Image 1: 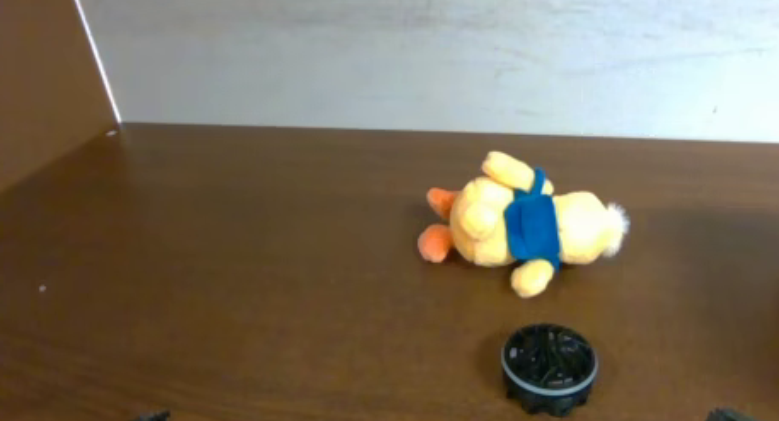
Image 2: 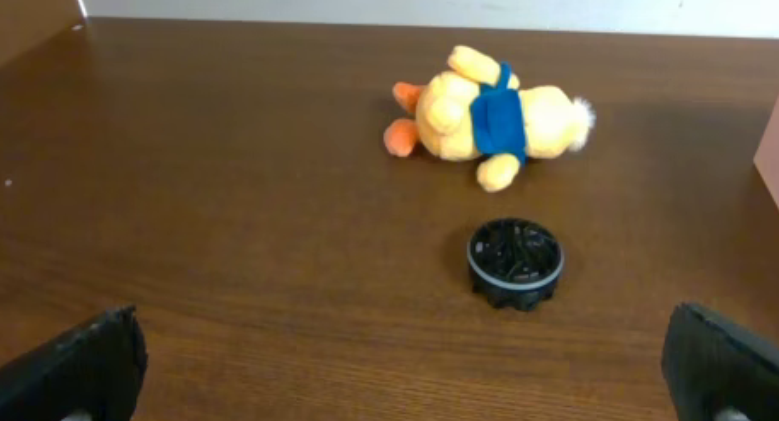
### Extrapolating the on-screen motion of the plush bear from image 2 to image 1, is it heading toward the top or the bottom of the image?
the bottom

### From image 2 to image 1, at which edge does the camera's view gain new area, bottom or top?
top

